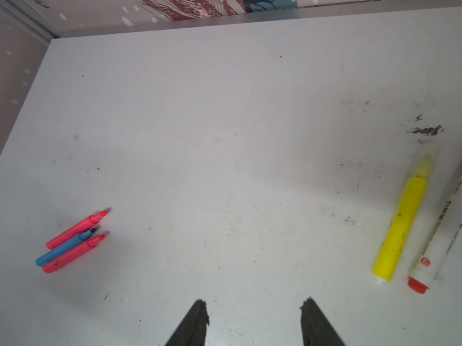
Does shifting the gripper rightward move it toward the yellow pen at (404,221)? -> yes
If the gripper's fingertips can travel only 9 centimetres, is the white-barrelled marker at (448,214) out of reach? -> yes
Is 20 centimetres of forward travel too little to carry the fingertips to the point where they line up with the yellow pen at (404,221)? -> no
